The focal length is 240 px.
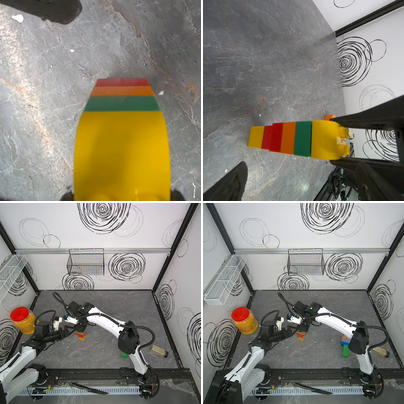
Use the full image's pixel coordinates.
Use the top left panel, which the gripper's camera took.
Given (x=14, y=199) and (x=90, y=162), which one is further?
(x=14, y=199)

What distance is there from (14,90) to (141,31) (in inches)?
5.14

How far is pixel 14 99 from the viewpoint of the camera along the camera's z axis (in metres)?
0.244

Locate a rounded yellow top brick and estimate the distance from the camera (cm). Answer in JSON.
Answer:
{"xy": [122, 150], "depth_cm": 8.6}

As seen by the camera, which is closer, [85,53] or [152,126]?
[152,126]

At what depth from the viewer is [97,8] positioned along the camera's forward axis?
213mm

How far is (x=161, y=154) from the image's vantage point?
0.084 metres

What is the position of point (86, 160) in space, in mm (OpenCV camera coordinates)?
(-4, 18, 86)

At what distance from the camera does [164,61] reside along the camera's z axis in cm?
22.0

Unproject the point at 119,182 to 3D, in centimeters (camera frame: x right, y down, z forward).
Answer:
(0.7, 2.4, 8.4)

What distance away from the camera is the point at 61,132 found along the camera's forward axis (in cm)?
24.9

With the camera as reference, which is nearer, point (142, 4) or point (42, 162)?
point (142, 4)

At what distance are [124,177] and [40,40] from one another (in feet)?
0.567

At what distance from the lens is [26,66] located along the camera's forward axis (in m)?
0.234

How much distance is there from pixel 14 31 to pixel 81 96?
83 mm

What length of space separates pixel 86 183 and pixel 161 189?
2.5 cm

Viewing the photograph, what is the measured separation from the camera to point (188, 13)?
206 millimetres

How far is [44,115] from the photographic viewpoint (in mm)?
246
